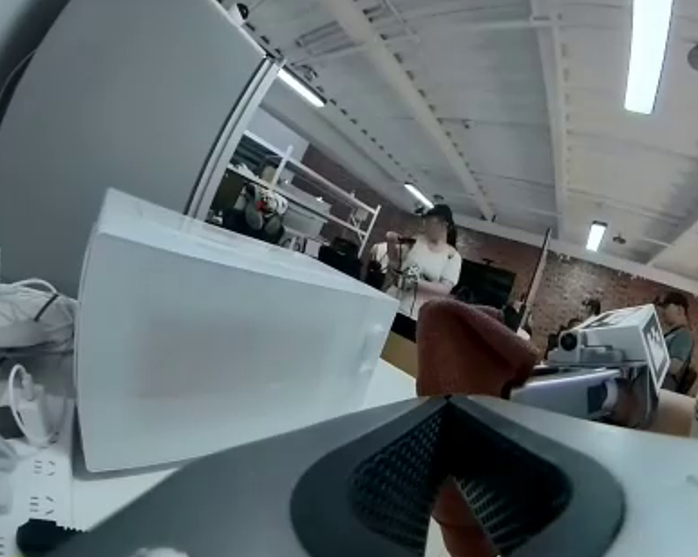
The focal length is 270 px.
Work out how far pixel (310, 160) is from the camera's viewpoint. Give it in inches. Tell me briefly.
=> Looking through the camera, pixel (310, 160) is about 193 in away.
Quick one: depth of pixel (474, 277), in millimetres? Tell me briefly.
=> The estimated depth of pixel (474, 277) from the camera is 4002 mm.
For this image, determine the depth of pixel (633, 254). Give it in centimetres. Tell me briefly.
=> Pixel (633, 254) appears at a camera distance of 282 cm.
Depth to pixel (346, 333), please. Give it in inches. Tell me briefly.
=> Pixel (346, 333) lies at roughly 17 in from the camera.
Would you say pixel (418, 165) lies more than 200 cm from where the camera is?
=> yes
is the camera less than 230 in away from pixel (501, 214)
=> yes
